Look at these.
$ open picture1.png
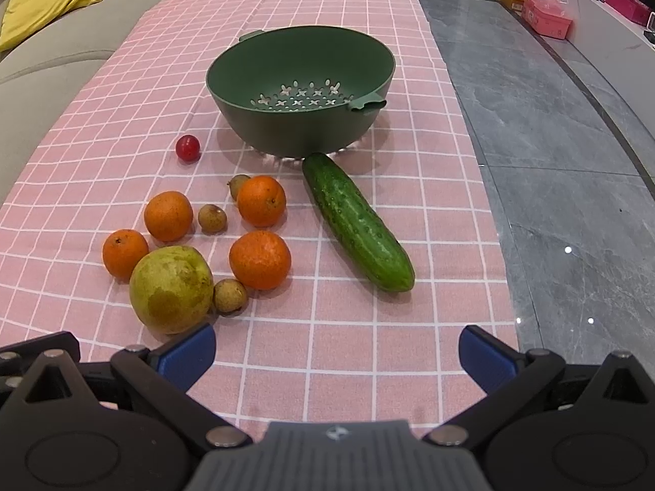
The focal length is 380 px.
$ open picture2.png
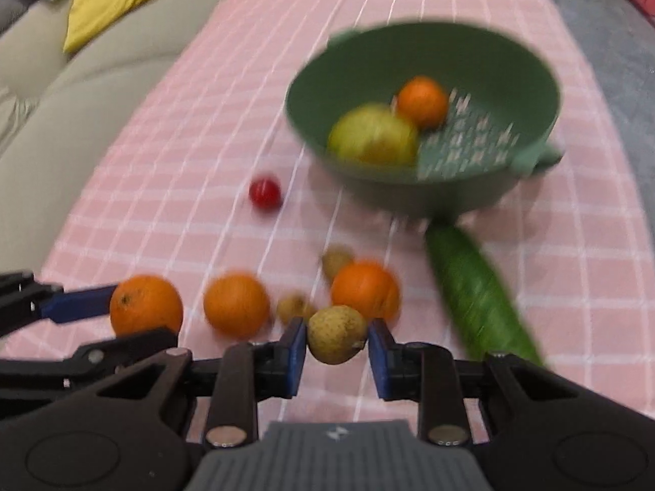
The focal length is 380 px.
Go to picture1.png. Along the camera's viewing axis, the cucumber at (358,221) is 0.288 metres out.
